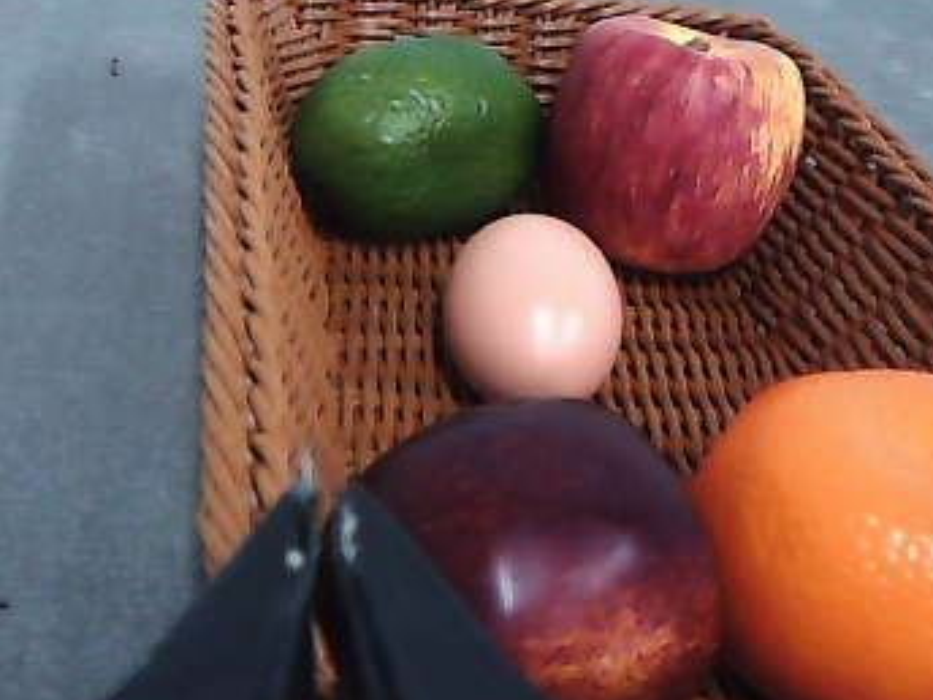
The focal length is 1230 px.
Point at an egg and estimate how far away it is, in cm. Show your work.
Location: (532, 302)
Endpoints: (443, 309), (622, 309)
Size in pixels = 622 - 443 = 179 px
Actual size ≈ 4.3 cm
Distance = focal length * actual size / size in pixels = 1230 * 4.3 / 179 = 29.5 cm
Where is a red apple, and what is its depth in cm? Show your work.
Location: (679, 142)
Endpoints: (552, 119), (791, 179)
Size in pixels = sqrt((791 - 552)^2 + (179 - 119)^2) = 246 px
Actual size ≈ 6.8 cm
Distance = focal length * actual size / size in pixels = 1230 * 6.8 / 246 = 34.0 cm
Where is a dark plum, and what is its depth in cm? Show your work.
Location: (573, 560)
Endpoints: (463, 412), (699, 689)
Size in pixels = sqrt((699 - 463)^2 + (689 - 412)^2) = 364 px
Actual size ≈ 5.8 cm
Distance = focal length * actual size / size in pixels = 1230 * 5.8 / 364 = 19.6 cm
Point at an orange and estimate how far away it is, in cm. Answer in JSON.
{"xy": [923, 560], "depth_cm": 20.7}
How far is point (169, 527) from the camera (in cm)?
27.6
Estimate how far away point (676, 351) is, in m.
0.342
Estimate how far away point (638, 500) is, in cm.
20.4
